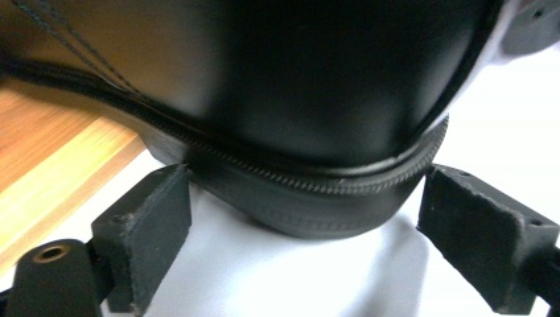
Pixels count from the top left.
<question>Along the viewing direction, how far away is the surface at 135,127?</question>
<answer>approx. 3.9 inches</answer>
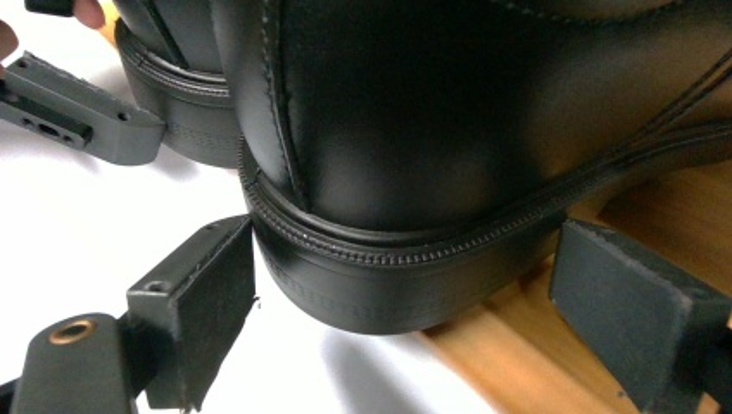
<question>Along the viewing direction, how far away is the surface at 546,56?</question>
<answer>approx. 2.4 inches</answer>
